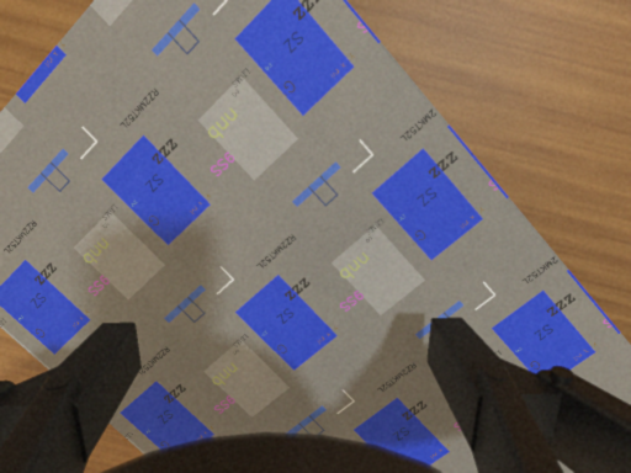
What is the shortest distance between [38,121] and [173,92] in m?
0.05

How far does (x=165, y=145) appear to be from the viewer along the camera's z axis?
5.61 inches

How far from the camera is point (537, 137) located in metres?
0.16

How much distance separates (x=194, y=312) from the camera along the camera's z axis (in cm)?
15.7

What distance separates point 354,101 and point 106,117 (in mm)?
81

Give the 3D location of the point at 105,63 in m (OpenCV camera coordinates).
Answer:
(-0.067, -0.055, 0.137)

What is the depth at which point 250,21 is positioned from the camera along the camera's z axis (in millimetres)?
132

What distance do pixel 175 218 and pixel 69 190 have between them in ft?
0.12

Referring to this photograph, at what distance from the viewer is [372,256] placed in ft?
0.49

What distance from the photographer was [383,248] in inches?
5.80

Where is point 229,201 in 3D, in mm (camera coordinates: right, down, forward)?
(-29, -12, 146)

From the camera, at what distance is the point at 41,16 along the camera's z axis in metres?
0.15

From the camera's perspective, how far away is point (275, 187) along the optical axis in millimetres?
144

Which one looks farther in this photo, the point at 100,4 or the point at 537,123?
the point at 537,123

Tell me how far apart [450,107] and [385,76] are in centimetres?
3.4

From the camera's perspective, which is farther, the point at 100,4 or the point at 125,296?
the point at 125,296
